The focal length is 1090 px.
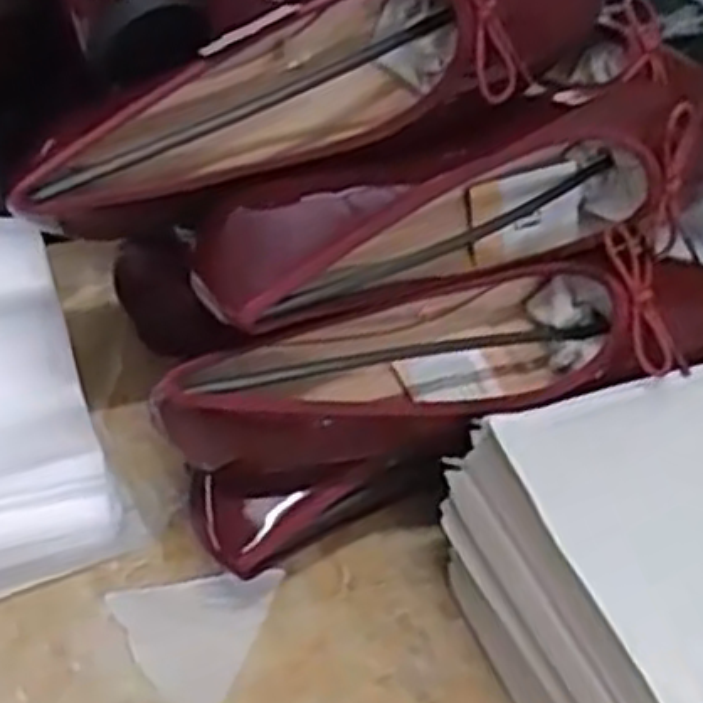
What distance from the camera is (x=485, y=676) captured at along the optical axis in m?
0.47

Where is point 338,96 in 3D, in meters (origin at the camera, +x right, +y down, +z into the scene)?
(-0.006, -0.108, 0.469)

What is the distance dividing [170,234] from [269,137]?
0.09 metres

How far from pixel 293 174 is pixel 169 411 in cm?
11.1

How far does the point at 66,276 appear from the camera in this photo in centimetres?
66.1

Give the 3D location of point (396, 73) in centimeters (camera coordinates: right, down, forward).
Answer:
(1.8, -11.8, 47.4)

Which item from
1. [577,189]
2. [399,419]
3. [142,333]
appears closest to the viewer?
[399,419]

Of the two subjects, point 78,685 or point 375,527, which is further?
point 375,527

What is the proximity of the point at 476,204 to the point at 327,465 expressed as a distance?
0.437 feet

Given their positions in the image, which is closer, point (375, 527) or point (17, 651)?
point (17, 651)

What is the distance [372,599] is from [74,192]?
22.3 centimetres

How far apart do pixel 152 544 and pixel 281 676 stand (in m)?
0.09

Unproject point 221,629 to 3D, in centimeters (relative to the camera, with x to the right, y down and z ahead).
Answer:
(-5.7, 12.2, 47.1)

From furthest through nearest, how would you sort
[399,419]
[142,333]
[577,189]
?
[142,333]
[577,189]
[399,419]

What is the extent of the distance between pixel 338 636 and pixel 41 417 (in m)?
0.17

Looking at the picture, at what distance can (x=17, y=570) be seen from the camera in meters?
0.47

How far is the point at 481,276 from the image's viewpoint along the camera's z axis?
0.47 m

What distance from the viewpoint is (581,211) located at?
1.666ft

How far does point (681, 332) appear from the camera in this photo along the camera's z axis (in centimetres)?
48.5

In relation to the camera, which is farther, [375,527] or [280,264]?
[375,527]

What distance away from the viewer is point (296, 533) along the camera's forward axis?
1.560 ft

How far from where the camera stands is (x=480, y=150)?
460mm

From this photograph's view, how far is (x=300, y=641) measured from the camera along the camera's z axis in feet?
1.55
